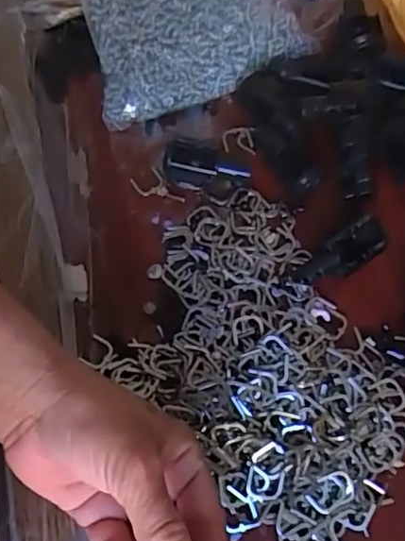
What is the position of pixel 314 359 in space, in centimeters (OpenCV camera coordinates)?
(6.2, 4.9, 31.1)

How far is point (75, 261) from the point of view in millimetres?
332

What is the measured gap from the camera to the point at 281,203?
0.356m

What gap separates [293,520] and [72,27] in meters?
0.366

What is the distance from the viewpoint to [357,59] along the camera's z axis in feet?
1.268

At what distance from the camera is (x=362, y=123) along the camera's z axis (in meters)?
0.358

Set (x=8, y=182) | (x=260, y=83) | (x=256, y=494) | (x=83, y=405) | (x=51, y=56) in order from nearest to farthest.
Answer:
(x=83, y=405), (x=256, y=494), (x=8, y=182), (x=260, y=83), (x=51, y=56)

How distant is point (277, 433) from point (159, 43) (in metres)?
0.262

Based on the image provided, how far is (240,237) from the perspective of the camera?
1.133 ft

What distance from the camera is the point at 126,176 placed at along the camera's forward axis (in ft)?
1.201

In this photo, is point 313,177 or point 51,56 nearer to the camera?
point 313,177

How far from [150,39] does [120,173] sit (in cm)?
9.4

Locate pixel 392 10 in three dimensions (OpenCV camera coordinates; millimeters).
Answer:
(133, -182, 417)

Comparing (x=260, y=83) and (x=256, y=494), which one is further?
(x=260, y=83)

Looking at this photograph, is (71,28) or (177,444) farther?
(71,28)

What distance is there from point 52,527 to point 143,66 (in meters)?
0.285

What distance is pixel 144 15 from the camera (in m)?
0.388

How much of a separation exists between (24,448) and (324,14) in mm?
373

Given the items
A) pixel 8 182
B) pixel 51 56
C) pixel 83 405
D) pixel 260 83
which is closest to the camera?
pixel 83 405

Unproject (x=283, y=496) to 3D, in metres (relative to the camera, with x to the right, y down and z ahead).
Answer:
(0.041, 0.114, 0.278)

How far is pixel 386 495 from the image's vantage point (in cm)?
28.5

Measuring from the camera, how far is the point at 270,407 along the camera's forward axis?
11.40 inches
